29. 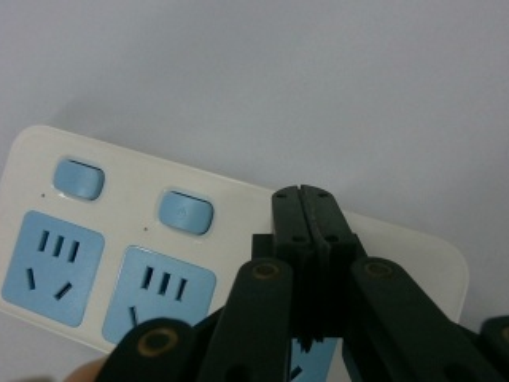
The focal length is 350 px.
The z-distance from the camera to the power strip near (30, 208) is 13.1cm.
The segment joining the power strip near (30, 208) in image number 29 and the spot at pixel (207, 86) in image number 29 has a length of 8.4cm.
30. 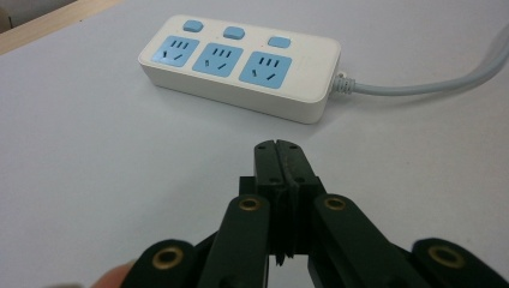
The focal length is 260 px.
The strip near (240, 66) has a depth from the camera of 21.1cm.
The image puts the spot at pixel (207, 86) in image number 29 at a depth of 15.4cm.
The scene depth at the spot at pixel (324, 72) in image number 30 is 20.1cm.
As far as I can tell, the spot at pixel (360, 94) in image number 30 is 22.2cm from the camera.
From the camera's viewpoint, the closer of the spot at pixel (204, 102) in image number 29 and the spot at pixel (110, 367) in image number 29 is the spot at pixel (110, 367) in image number 29.
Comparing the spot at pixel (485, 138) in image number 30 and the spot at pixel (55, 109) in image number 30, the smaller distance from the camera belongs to the spot at pixel (485, 138) in image number 30.
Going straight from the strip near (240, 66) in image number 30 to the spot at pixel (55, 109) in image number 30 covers 18.8cm.
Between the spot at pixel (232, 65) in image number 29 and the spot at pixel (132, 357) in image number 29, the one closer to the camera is the spot at pixel (132, 357) in image number 29.
